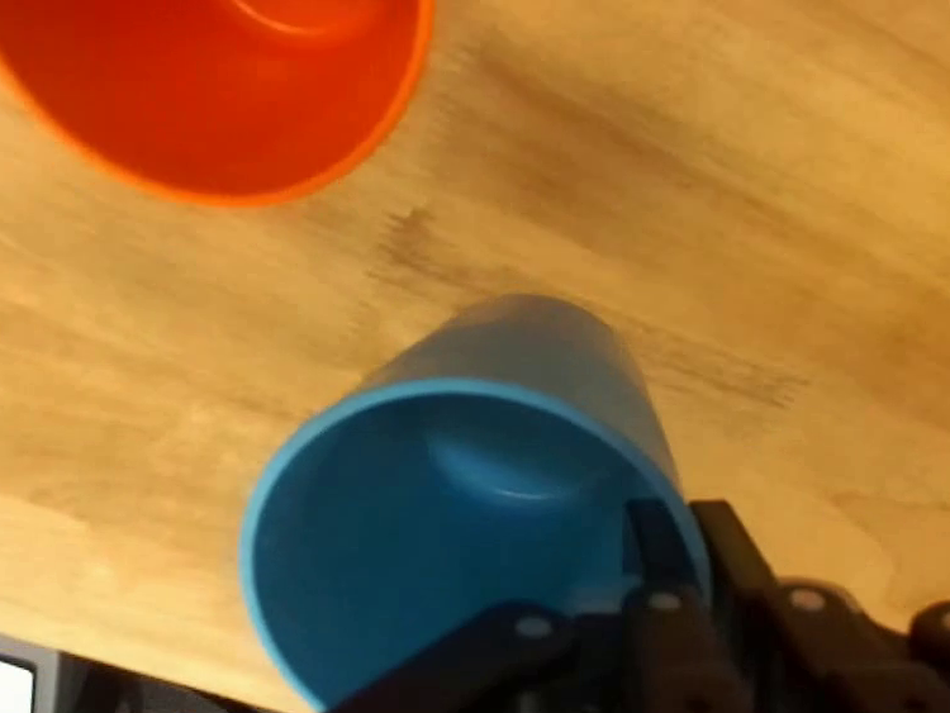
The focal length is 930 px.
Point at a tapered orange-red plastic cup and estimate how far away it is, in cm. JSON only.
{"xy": [231, 99], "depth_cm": 21.4}
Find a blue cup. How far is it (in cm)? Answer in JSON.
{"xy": [438, 502], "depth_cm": 22.4}
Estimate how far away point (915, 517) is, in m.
0.319
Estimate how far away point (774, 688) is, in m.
0.128
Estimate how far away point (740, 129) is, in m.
0.244
